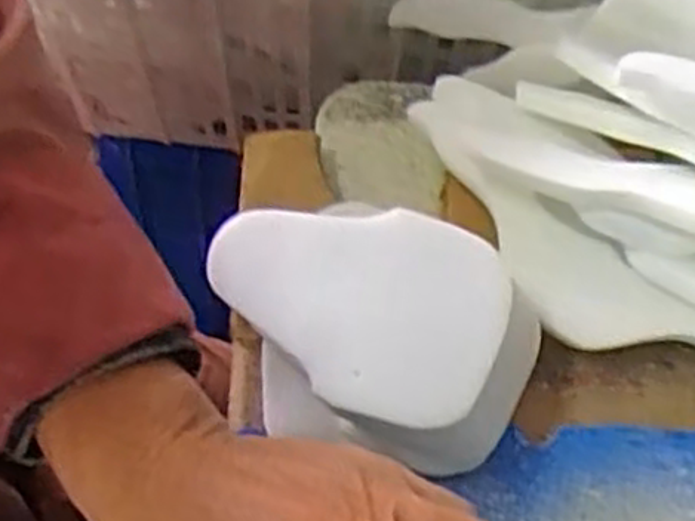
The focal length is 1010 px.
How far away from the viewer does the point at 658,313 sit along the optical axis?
52.1cm

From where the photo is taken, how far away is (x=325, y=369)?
1.533 ft

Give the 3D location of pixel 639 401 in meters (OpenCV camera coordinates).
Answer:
(0.153, 0.074, 0.533)

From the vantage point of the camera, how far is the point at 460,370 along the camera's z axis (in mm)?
462

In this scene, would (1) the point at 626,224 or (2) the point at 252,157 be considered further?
(2) the point at 252,157

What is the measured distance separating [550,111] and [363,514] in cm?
31.3

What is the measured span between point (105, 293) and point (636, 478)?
292mm

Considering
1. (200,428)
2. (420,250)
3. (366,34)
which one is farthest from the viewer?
(366,34)

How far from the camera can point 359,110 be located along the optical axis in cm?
61.4

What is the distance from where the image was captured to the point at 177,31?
73.5 cm

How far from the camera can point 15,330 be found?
1.139ft

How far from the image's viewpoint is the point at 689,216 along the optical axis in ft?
1.654

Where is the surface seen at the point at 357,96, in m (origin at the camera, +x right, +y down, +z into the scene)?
(0.006, -0.100, 0.619)

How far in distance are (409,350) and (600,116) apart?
7.01 inches

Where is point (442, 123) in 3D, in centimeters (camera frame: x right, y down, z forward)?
(5.3, -7.6, 56.3)

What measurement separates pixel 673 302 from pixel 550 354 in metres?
0.068

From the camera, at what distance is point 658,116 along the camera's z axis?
52.0 cm

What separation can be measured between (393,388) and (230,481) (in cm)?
15.3

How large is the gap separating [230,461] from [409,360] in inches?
5.95

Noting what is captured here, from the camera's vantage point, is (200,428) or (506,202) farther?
(506,202)

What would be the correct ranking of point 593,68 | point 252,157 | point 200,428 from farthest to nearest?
1. point 252,157
2. point 593,68
3. point 200,428

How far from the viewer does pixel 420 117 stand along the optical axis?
1.899ft

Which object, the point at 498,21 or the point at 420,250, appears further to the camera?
the point at 498,21
